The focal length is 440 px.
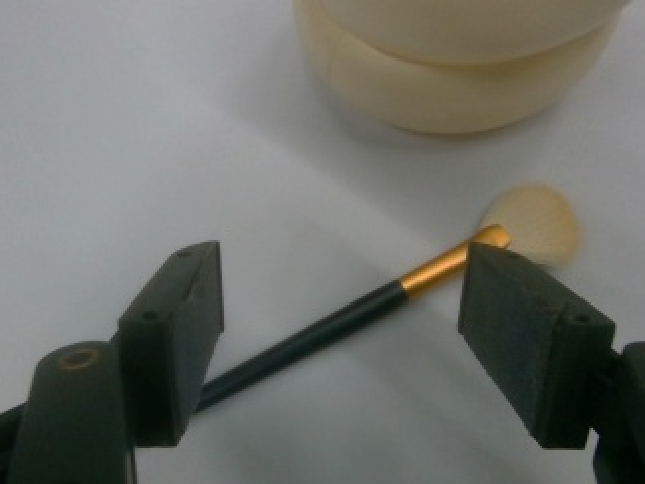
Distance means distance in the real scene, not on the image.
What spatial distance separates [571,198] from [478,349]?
74 millimetres

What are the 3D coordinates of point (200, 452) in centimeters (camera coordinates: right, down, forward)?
(-3.5, 6.1, 12.5)

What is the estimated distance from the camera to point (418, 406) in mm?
124

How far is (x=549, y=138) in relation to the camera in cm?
14.8

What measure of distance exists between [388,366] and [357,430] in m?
0.020

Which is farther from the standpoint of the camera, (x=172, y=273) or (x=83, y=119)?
(x=83, y=119)

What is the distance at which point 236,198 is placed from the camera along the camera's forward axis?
0.493ft

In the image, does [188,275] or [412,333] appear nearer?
[188,275]

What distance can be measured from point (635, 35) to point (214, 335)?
0.175 meters

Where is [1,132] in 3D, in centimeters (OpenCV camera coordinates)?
(-12.9, -4.4, 16.8)

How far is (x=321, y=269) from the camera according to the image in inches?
5.50

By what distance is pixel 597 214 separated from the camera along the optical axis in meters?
0.137

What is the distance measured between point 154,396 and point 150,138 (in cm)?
12.0

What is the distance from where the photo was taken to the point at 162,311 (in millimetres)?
68

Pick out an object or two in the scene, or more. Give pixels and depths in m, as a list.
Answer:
- makeup brush [349, 307]: 0.130 m

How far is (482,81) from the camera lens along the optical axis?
0.121 meters

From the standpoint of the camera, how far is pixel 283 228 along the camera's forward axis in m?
0.145

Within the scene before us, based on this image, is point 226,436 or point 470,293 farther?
point 226,436
